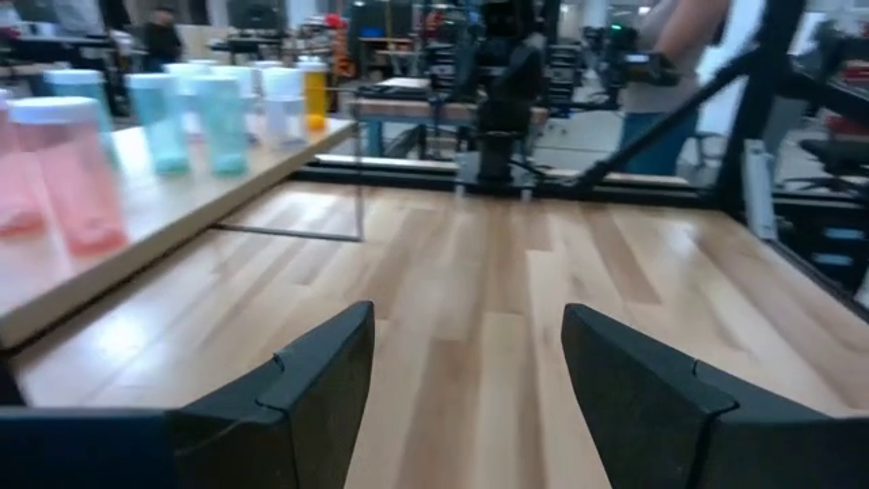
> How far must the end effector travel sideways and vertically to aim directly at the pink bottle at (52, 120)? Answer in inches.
left 6.5 inches, up 1.7 inches
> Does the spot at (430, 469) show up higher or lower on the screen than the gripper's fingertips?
lower
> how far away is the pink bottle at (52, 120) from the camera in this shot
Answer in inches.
6.8 inches
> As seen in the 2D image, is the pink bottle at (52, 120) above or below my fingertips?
above
